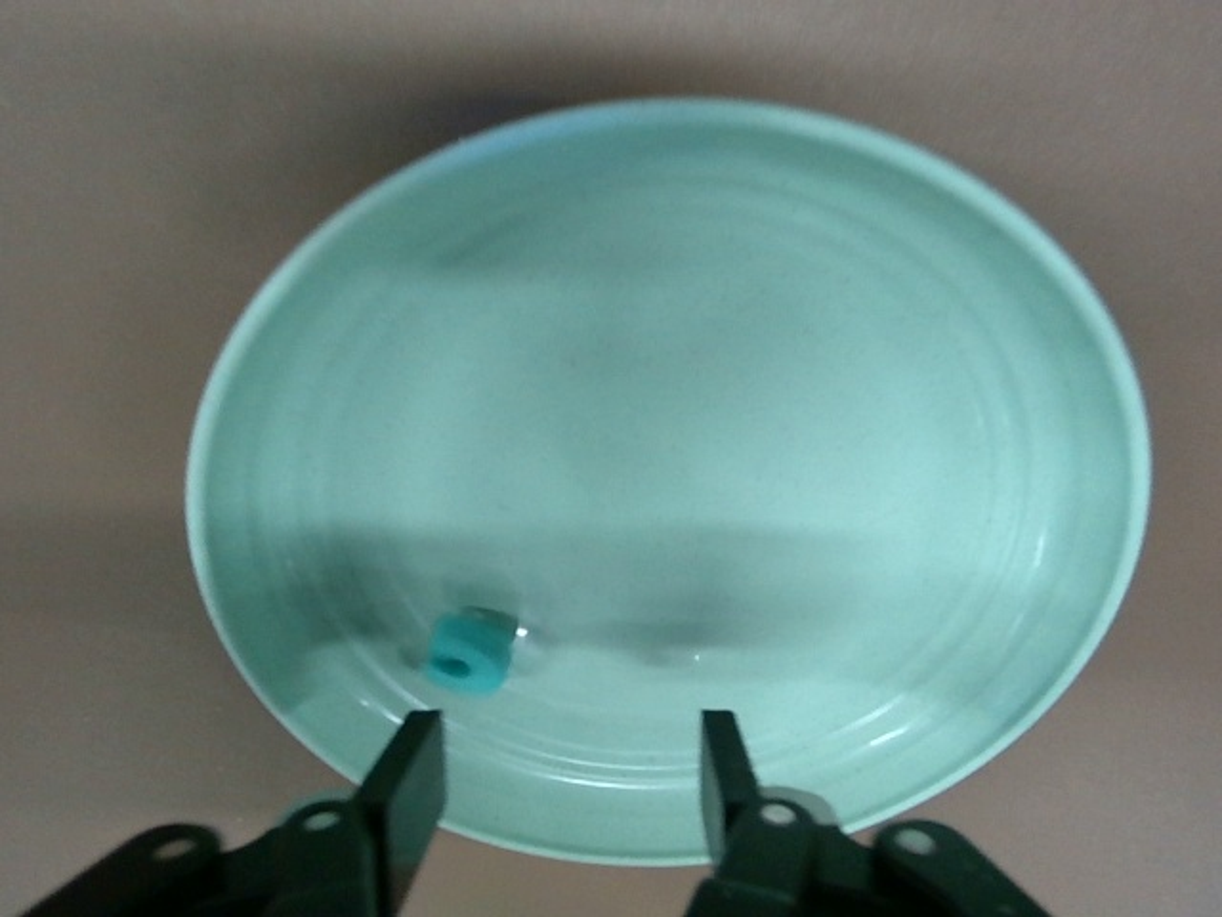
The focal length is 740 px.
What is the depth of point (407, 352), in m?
0.150
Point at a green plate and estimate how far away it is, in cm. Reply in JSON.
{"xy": [802, 381], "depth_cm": 15.7}
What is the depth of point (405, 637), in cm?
19.1
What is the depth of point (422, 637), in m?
0.192
